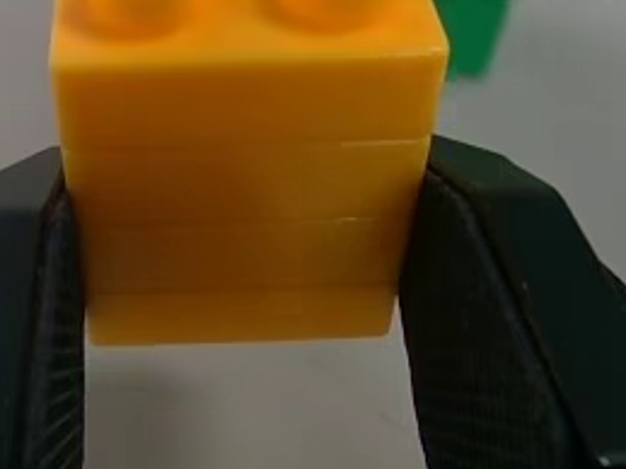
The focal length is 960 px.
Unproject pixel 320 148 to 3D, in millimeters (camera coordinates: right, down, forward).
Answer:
(0, -7, 82)

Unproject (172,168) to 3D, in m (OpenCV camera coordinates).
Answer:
(-0.012, -0.006, 0.081)

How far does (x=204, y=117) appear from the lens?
78 millimetres

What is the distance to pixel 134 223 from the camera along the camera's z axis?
3.37 inches

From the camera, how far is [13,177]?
0.08m

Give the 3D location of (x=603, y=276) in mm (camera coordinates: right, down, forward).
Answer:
(20, 3, 73)

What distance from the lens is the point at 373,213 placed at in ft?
0.29

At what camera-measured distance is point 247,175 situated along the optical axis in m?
0.08

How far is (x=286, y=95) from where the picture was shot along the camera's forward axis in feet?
0.25

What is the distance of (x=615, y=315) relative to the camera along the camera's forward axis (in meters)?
0.07

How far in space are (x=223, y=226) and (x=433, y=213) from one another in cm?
1.8

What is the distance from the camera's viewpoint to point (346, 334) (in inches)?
3.98

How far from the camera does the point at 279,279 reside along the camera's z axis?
9.3 cm
